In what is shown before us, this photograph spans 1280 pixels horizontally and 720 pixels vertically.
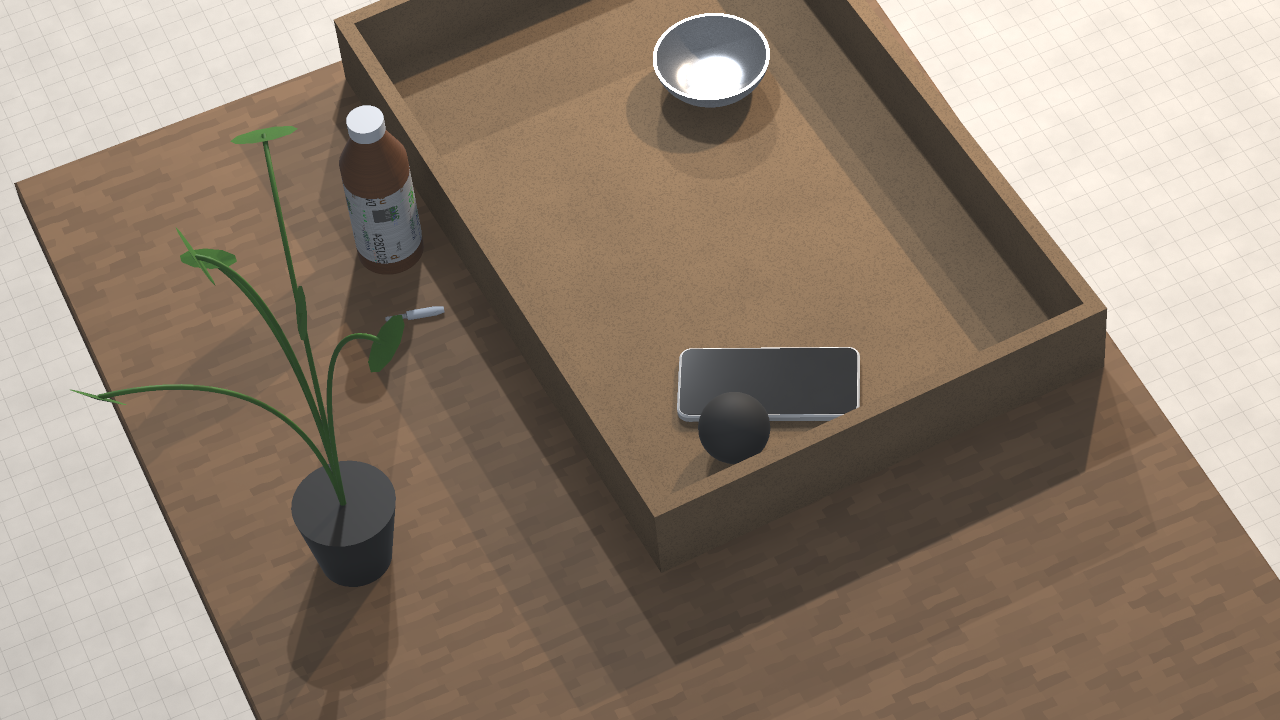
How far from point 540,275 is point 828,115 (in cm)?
29.2

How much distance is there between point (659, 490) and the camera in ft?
9.188

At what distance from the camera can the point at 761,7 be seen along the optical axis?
3.110 m

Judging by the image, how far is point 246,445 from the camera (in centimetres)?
286.1

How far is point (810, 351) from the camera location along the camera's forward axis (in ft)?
9.396

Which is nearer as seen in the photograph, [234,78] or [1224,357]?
[1224,357]

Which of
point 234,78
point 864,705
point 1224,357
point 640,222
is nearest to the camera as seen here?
point 864,705

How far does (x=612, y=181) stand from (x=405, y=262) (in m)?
0.191

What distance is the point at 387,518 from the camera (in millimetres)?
2717

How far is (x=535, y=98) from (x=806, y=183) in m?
0.255

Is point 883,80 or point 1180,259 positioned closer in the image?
point 883,80

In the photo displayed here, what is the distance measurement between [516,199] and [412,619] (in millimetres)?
424

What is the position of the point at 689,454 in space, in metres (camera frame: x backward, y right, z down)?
(-2.820, 0.039, 0.075)

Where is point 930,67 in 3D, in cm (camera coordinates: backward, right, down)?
(-400.8, 32.7, -33.0)

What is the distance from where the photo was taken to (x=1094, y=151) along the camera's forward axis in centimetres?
391.5

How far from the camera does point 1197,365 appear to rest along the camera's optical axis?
372.5 cm

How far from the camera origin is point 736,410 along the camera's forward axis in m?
2.773
